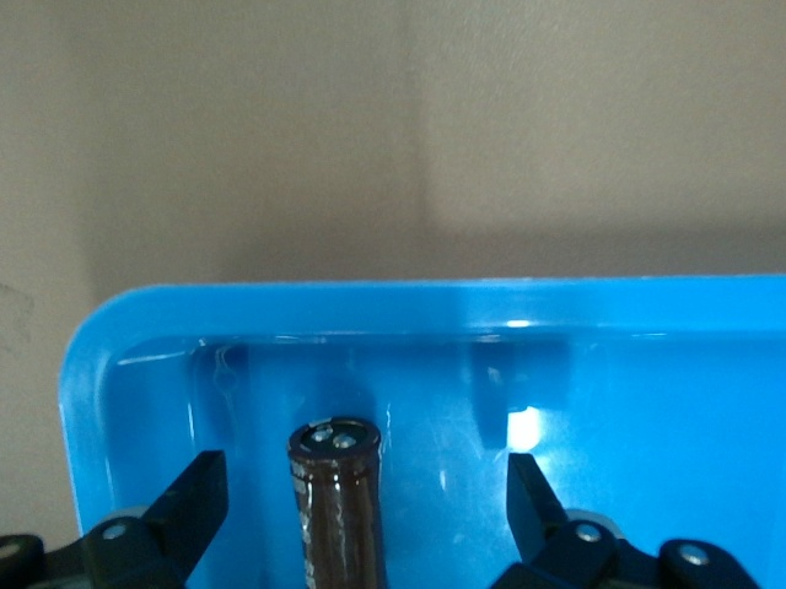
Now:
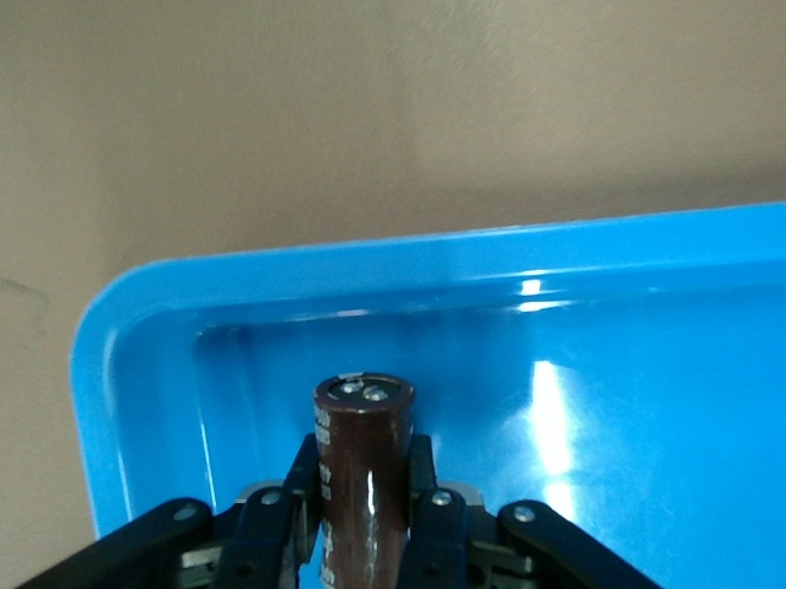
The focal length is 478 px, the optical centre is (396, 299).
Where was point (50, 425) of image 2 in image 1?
[33, 428]
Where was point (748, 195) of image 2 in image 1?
[756, 250]
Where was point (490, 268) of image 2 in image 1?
[499, 318]
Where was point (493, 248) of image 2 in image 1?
[503, 299]
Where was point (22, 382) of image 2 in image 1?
[3, 383]
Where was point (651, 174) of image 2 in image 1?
[664, 222]
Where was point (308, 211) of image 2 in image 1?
[312, 232]
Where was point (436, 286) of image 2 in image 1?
[443, 332]
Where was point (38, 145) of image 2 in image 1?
[24, 139]
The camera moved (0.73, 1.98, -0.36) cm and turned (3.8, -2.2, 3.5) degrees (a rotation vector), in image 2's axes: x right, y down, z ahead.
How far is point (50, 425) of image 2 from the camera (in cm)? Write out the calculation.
Match in image 1: (33, 428)
Lens distortion: small
Corrected for the turn = (33, 428) rotated by (-3.8, 2.2, -3.5) degrees = (63, 480)
Disparity in y = 480 − 425 = 55 px
Pixels from centre = 480 − 299 = 181 px
Depth = (focal length × move down − pixels from centre × move ahead) / disparity = (478 × 1.98 − 181 × (-0.36)) / 55 = (946.44 − (-65.16)) / 55 = 1011.6 / 55 = 18.4 cm
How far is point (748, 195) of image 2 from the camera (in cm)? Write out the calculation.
Match in image 1: (756, 250)
Lens distortion: small
Corrected for the turn = (756, 250) rotated by (-3.8, 2.2, -3.5) degrees = (780, 258)
Disparity in y = 258 − 195 = 63 px
Pixels from centre = 258 − 299 = -41 px
Depth = (focal length × move down − pixels from centre × move ahead) / disparity = (478 × 1.98 − (-41) × (-0.36)) / 63 = (946.44 − 14.76) / 63 = 931.68 / 63 = 14.8 cm
